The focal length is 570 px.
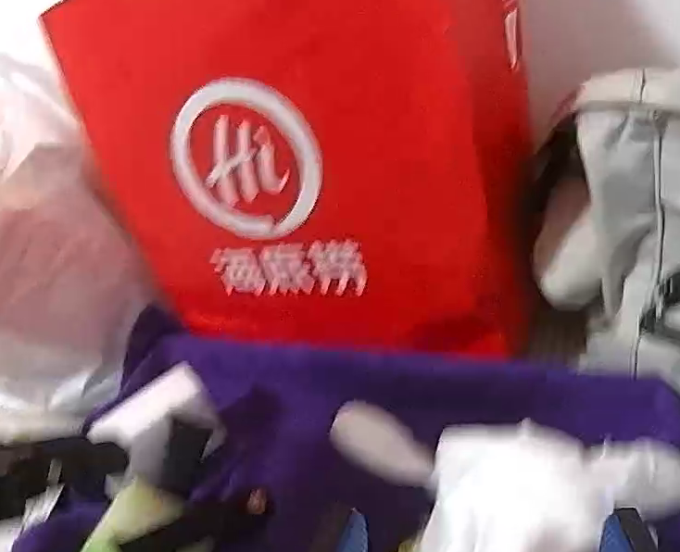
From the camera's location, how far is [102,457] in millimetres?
208

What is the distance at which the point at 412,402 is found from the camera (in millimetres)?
307

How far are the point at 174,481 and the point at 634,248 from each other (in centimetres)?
26.6

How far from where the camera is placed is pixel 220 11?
0.232 metres

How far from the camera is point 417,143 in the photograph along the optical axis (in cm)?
23.7

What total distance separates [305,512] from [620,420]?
0.168m

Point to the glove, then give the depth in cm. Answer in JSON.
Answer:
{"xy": [492, 542], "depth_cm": 16.6}

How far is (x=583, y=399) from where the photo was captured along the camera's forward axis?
25.8 centimetres

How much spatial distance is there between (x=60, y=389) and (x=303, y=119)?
278 millimetres

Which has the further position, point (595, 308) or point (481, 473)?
point (595, 308)

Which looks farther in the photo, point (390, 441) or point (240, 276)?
point (240, 276)

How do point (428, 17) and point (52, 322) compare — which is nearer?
point (428, 17)

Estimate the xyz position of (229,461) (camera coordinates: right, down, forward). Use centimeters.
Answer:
(-6.9, 10.6, 32.5)

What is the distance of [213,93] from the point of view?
25.8 cm

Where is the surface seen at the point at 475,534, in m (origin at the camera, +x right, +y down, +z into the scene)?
(0.044, 0.088, 0.176)

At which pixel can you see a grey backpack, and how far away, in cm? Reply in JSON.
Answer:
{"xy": [659, 227], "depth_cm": 22.5}

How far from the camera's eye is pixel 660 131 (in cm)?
20.5

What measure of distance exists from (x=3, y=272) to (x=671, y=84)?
384 millimetres

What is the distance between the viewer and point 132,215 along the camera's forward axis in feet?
1.110
